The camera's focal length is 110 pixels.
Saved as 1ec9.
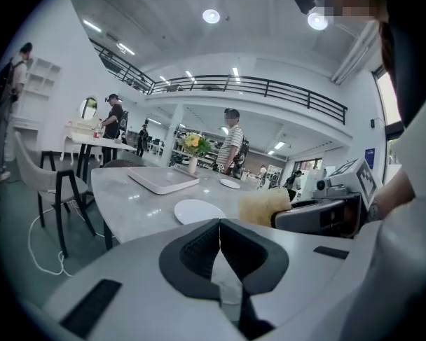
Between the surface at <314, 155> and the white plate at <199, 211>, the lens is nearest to the white plate at <199, 211>.
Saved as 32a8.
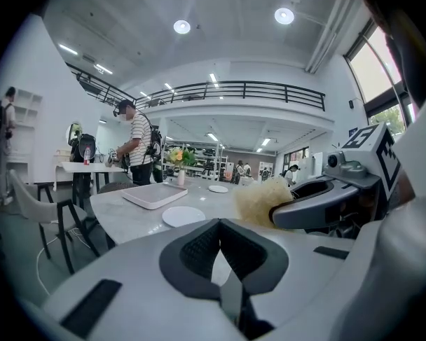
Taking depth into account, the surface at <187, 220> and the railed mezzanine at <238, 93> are 3.59 metres apart.
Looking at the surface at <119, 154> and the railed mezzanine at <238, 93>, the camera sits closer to the surface at <119, 154>.
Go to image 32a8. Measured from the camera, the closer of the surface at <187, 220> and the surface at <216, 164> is the surface at <187, 220>.
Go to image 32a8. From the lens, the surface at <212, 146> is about 3.24 metres away.
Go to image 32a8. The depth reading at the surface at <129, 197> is 0.40 metres.
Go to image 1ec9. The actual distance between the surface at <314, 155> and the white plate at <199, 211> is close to 5.29 metres.
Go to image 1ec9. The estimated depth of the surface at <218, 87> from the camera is 2.95 metres.
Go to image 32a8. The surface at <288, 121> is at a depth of 2.34 metres.
